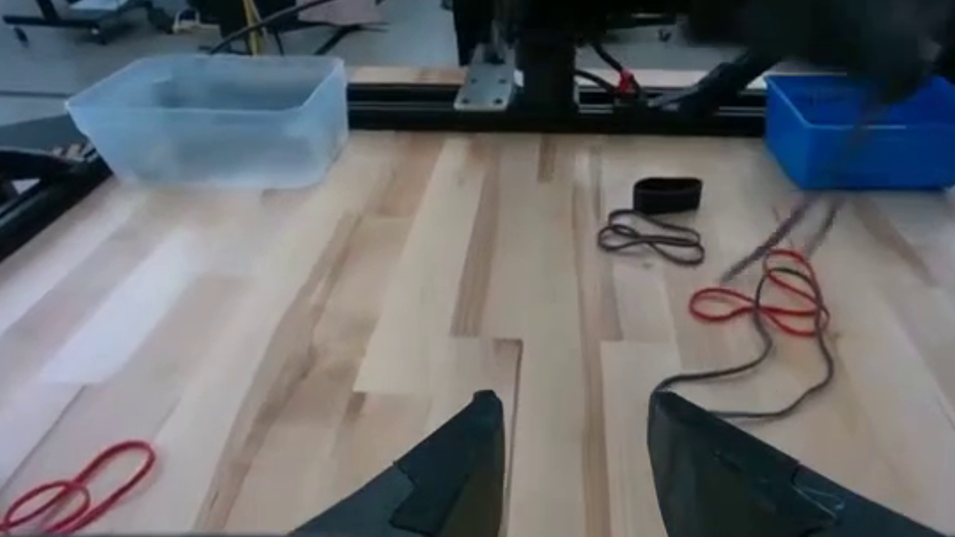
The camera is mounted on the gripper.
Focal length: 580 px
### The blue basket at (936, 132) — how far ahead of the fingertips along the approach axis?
Roughly 34.1 centimetres

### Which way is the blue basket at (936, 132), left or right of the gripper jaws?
Right

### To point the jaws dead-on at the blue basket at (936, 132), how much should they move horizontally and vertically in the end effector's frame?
Right by 28.9 centimetres, then up by 4.0 centimetres

